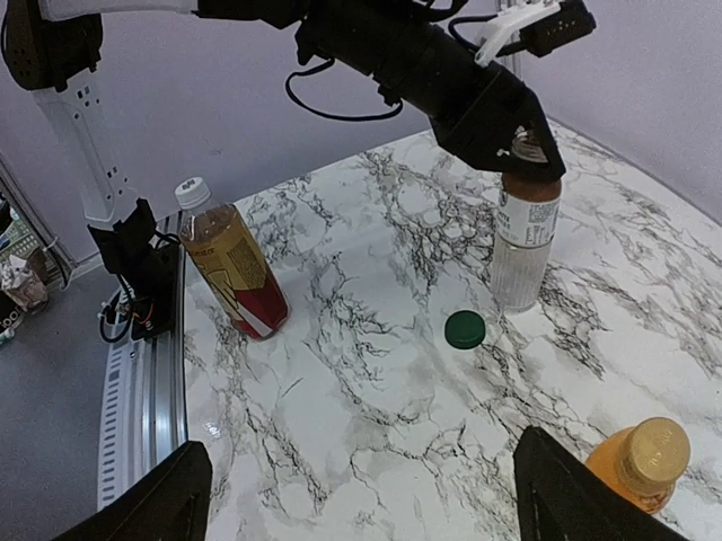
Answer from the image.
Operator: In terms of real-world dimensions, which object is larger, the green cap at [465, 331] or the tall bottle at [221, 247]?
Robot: The tall bottle.
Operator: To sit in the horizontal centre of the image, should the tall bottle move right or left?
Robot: Right.
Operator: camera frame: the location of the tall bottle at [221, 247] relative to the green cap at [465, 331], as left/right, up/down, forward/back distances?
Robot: Left: 0.23m, then up: 0.08m, then back: 0.01m.
